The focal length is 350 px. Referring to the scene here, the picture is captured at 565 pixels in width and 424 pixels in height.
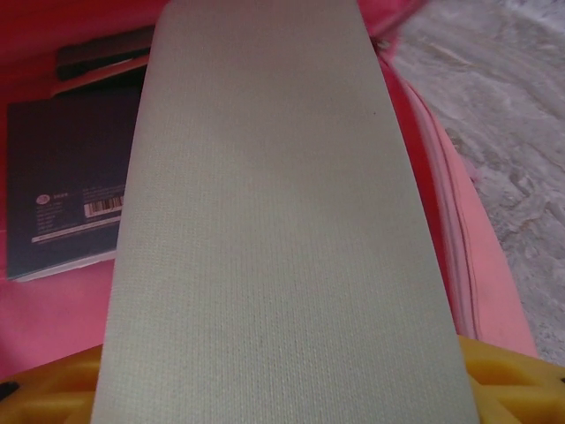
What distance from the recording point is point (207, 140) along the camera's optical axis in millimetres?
72

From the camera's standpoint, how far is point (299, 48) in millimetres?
86

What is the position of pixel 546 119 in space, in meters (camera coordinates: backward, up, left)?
(-0.350, 0.095, -0.270)

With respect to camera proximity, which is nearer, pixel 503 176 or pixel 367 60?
pixel 367 60

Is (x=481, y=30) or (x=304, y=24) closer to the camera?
(x=304, y=24)

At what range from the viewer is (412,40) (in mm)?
377

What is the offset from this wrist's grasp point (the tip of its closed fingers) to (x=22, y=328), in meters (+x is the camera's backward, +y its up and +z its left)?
(-0.092, -0.028, 0.143)

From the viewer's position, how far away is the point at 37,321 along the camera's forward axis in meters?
0.186

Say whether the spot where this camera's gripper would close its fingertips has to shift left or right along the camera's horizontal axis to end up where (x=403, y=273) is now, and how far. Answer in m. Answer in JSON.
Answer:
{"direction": "right", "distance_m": 0.020}

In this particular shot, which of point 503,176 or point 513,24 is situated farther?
point 513,24

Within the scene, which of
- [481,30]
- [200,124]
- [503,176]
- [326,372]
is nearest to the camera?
[326,372]

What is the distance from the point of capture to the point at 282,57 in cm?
8.4

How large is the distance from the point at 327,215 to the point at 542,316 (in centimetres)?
30.4

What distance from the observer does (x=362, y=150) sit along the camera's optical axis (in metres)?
0.073

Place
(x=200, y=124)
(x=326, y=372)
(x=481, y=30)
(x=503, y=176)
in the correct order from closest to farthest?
(x=326, y=372) → (x=200, y=124) → (x=503, y=176) → (x=481, y=30)

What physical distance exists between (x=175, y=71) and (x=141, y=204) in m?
0.036

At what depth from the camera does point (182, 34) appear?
86mm

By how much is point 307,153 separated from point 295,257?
0.023 m

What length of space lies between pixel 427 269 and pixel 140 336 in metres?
0.050

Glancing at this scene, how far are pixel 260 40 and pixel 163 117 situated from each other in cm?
3.2

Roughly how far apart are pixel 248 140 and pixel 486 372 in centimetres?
6.7

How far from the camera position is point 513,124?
345 millimetres

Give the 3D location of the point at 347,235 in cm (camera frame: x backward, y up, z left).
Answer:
(-6.3, -0.4, -1.2)

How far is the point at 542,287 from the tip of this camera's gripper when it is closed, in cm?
28.9

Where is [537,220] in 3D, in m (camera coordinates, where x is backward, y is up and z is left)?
(-0.307, -0.007, -0.228)

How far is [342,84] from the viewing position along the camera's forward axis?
3.19 inches

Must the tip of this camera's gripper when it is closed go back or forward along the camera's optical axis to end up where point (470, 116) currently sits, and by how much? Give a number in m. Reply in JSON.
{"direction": "forward", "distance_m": 0.251}
